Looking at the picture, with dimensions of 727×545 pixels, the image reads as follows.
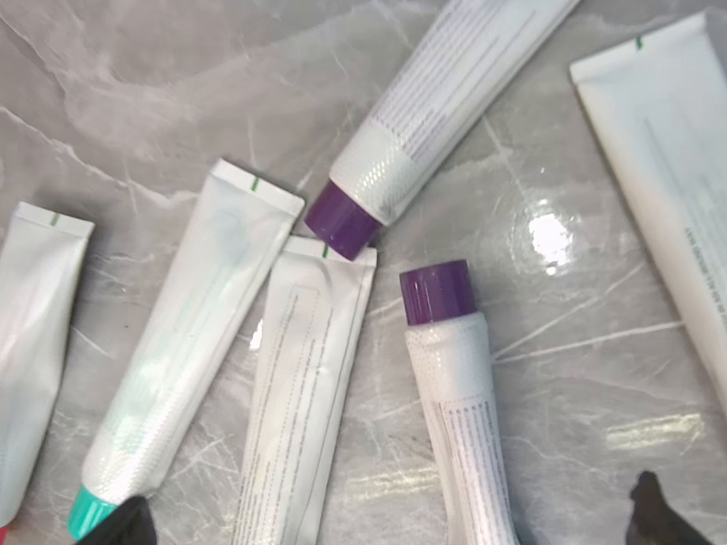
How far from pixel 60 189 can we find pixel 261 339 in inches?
5.37

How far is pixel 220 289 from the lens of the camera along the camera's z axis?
0.218 m

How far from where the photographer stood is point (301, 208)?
21.5 cm

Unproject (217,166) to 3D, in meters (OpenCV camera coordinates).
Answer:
(-0.068, -0.047, 0.229)

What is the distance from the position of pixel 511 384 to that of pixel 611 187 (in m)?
0.081

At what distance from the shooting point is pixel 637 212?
16.7cm

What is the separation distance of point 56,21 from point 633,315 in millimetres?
313

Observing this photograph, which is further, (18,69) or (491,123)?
(18,69)

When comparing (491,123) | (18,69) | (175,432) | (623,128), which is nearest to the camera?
(623,128)

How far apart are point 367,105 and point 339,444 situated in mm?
137

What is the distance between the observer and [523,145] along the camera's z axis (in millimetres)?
189

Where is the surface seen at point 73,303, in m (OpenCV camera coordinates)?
(-0.147, 0.014, 0.257)

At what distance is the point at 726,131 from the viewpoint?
0.513 ft

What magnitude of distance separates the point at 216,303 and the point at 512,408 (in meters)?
0.132

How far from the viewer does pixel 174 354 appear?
0.216m

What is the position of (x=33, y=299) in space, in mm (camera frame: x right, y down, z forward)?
(-151, 11, 233)

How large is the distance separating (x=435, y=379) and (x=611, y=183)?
0.097m

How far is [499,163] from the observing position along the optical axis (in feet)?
0.628

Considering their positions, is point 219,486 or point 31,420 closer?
point 219,486

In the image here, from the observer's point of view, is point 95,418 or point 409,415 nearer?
point 409,415

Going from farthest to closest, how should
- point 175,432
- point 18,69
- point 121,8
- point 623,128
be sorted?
point 18,69
point 121,8
point 175,432
point 623,128

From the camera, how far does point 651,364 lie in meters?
0.173

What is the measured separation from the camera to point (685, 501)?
0.170m
